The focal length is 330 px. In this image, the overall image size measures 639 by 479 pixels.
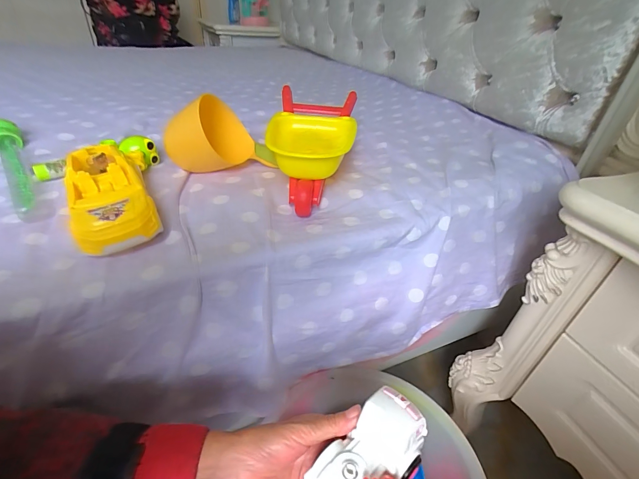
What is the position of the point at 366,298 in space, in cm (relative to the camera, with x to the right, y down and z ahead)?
(6.9, 8.6, 48.4)

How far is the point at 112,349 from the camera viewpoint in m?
0.35

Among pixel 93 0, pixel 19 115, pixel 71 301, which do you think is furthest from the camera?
pixel 93 0

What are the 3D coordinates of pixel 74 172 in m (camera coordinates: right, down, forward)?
(-0.298, -0.081, 0.399)

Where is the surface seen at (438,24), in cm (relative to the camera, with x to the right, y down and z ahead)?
(29.7, -53.8, 82.0)

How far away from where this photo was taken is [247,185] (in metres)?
0.51

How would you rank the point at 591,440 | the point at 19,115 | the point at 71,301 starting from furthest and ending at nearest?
the point at 19,115
the point at 591,440
the point at 71,301

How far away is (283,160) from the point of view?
44.8cm

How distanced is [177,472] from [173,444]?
0.070ft

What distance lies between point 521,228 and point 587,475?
37.1cm

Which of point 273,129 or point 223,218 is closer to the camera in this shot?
point 223,218

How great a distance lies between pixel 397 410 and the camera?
26.0 cm

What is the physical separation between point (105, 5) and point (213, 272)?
74.64 inches

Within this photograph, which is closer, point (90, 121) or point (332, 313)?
point (332, 313)

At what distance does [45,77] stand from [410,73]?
3.272ft

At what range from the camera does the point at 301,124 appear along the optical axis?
562 millimetres

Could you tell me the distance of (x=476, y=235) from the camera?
52.2 centimetres

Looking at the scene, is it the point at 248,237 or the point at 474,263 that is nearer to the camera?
the point at 248,237

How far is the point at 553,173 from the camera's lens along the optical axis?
1.901 ft

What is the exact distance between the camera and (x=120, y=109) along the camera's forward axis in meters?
0.70

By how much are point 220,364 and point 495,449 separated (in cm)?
69.8

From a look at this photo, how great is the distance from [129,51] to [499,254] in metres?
1.55

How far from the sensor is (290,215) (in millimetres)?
470
